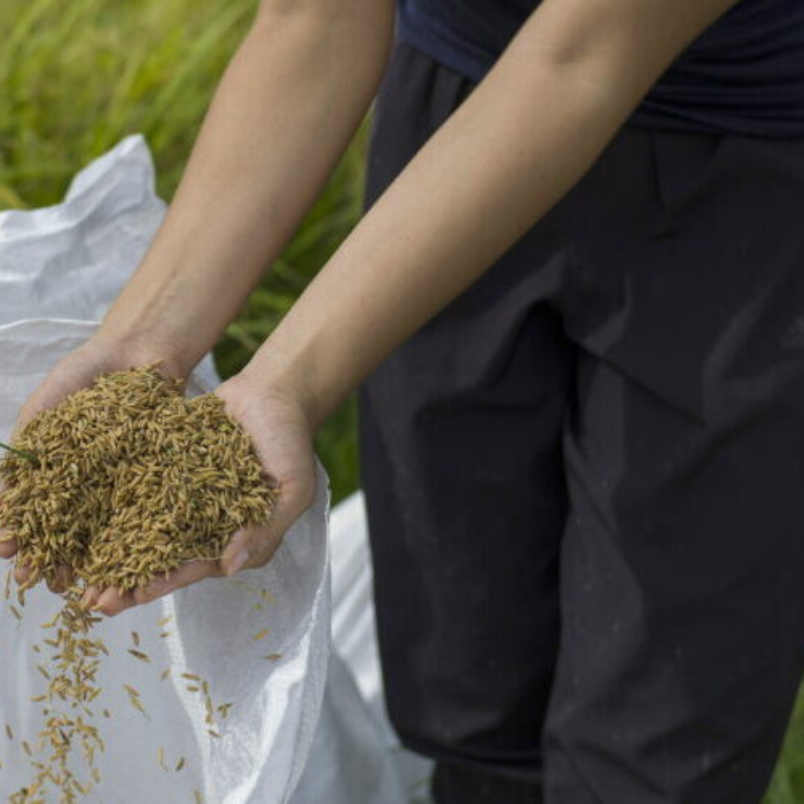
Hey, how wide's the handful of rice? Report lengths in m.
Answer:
I'd say 0.15 meters.
